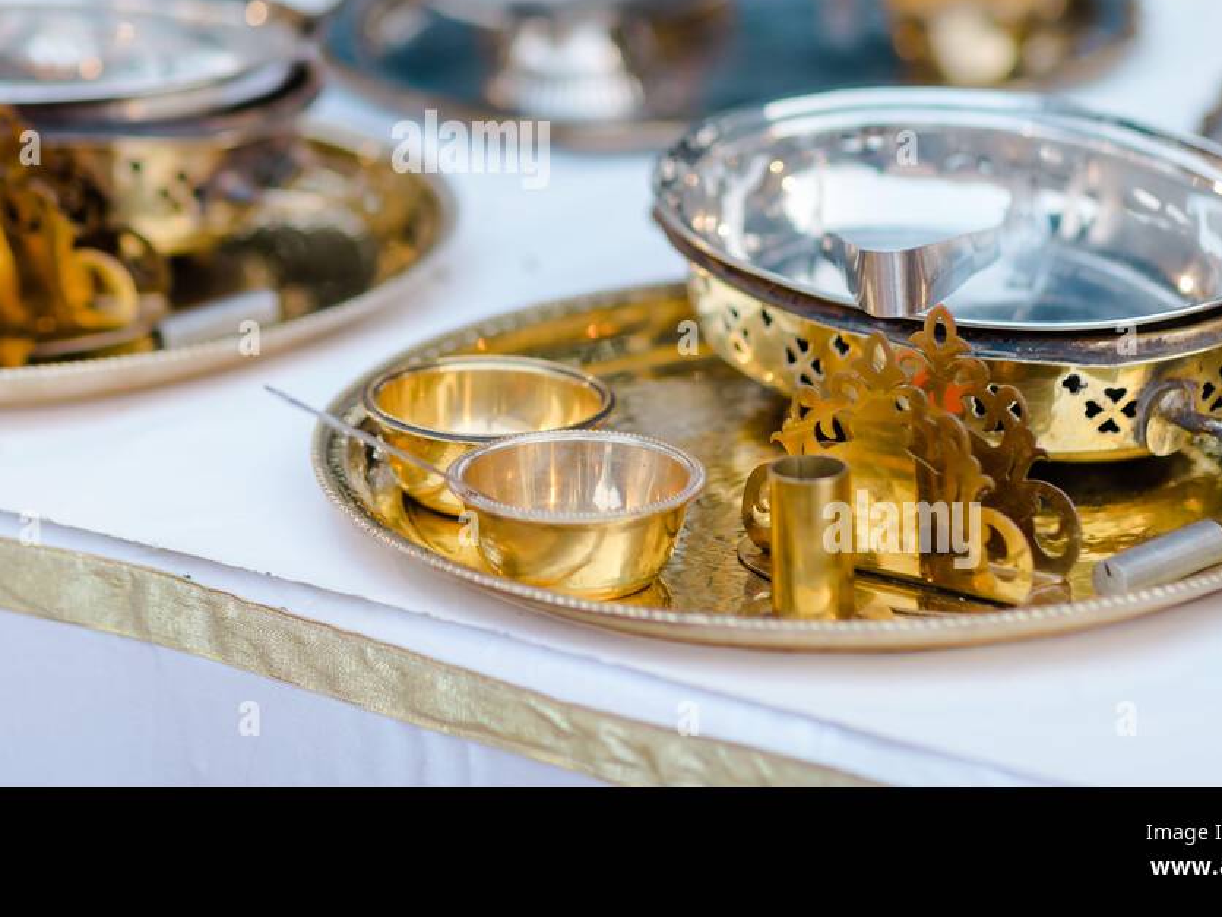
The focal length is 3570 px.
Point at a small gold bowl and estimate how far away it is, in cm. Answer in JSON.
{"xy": [578, 509], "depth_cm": 96.0}
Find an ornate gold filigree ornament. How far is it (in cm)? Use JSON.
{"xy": [934, 470], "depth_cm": 93.3}
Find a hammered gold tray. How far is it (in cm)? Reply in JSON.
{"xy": [899, 612], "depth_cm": 91.6}
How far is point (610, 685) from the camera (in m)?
0.91
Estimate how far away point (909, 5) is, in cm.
133.7
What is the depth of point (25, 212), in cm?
109.7
